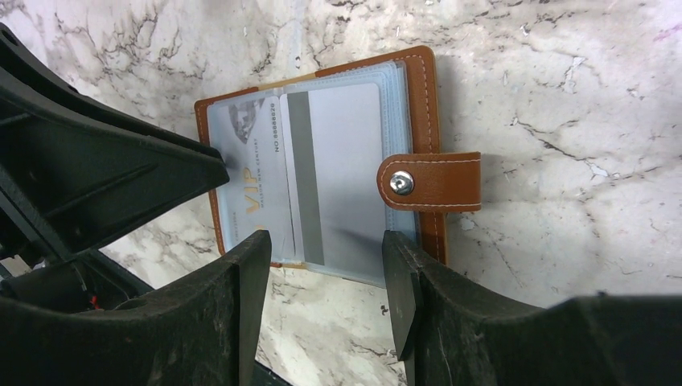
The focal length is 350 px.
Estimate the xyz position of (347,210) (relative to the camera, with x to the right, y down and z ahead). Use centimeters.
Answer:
(0.2, 0.7, 16.2)

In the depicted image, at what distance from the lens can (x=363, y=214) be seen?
158 mm

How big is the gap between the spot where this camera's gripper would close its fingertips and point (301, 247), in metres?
0.04

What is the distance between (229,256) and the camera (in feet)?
0.36

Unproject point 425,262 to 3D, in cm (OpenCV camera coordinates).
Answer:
(2.5, 2.0, 10.4)

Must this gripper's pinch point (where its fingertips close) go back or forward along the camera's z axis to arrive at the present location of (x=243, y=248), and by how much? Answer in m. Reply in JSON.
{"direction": "back", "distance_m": 0.031}

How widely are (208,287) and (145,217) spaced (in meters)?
0.11

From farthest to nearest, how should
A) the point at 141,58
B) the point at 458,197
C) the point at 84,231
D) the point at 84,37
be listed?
the point at 84,37
the point at 141,58
the point at 84,231
the point at 458,197

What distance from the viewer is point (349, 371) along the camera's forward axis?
206mm

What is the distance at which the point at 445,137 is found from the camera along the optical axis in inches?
5.72

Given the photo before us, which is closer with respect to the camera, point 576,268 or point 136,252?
point 576,268

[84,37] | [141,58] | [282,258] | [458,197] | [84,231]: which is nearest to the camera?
[458,197]

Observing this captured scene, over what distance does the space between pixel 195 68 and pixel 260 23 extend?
0.198ft

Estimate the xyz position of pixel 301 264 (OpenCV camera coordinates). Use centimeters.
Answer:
(-2.2, 3.7, 18.8)

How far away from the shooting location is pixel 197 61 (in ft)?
0.71

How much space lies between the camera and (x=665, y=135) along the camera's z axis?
0.11m

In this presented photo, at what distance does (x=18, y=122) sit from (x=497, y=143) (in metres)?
0.19

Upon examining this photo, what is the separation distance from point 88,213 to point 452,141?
0.17m

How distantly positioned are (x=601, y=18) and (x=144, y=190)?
0.643ft

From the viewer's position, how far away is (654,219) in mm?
115

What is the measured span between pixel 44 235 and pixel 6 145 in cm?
3.8

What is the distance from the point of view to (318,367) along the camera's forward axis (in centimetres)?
22.0

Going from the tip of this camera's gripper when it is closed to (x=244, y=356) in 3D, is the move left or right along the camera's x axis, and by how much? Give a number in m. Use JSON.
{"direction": "left", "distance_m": 0.024}

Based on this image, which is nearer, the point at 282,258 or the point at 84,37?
the point at 282,258

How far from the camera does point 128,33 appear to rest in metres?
0.25

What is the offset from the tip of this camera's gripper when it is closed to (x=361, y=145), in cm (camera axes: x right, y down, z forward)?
(1.5, -4.0, 0.1)

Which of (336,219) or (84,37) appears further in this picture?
(84,37)
